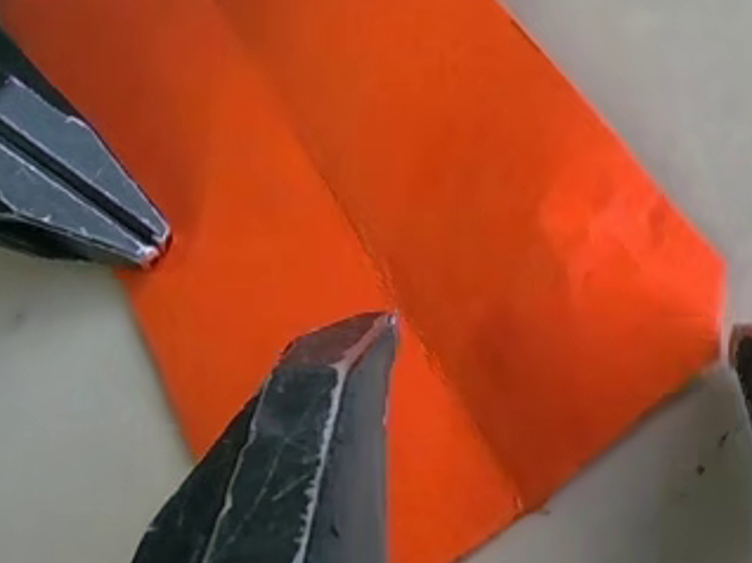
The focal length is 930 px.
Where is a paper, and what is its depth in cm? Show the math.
Location: (353, 140)
Edges: (150, 346), (524, 30)
Span in pixels = sqrt((524 - 150)**2 + (346 - 30)**2) = 490 px
Actual span ~ 7.2 cm
Depth = focal length * actual span / span in pixels = 930 * 7.2 / 490 = 13.7 cm
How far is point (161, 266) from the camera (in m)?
0.139
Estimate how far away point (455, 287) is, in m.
0.124
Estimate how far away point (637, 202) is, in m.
0.122
